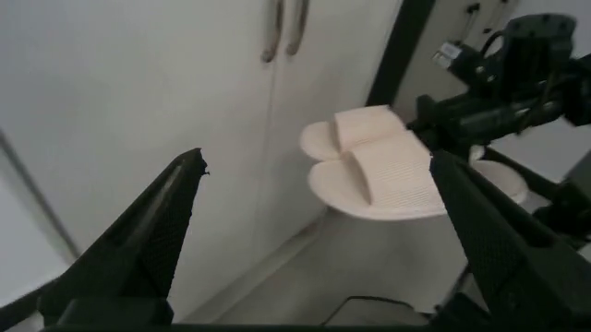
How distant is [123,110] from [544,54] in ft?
1.187

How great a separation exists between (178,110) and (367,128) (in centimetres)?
20.4

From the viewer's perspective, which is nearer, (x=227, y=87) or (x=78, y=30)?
(x=78, y=30)

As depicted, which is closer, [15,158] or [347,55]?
[15,158]

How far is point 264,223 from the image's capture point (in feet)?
2.038

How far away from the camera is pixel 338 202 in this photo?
27.3 centimetres

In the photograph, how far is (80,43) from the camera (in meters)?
0.216

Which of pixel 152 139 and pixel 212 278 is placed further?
pixel 212 278

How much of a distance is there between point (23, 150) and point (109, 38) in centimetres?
10.5

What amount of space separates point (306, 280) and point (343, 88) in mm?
588

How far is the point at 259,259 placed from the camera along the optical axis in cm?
71.5

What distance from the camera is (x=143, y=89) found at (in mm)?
271

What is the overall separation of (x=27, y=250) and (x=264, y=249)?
19.33 inches

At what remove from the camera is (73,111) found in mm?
234

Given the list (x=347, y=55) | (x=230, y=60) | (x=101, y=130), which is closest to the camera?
(x=101, y=130)

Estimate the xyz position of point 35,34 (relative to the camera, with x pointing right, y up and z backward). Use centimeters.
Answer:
(-16.8, 8.7, -19.4)

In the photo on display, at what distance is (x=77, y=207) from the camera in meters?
0.276

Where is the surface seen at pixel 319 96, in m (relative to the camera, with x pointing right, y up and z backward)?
(0.044, 0.125, -0.517)

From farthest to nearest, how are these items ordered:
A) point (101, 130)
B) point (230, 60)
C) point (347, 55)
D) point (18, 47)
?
point (347, 55), point (230, 60), point (101, 130), point (18, 47)

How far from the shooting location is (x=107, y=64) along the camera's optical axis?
0.236 m

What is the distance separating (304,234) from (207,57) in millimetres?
740

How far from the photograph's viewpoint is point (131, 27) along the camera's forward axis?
236 mm

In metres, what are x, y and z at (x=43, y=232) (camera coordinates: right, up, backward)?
(-0.221, -0.057, -0.264)
